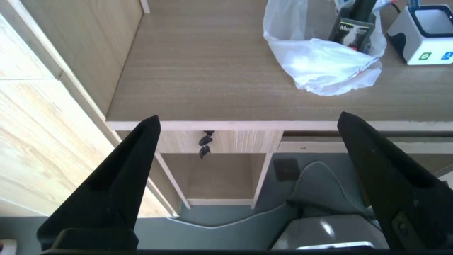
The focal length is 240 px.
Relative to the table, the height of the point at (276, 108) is 0 mm.
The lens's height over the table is 327 mm.
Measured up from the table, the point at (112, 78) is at 19 mm.
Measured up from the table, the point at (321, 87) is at 29 mm.
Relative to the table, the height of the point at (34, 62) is 136 mm.
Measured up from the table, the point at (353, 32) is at 79 mm.
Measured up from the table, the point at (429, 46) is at 45 mm.
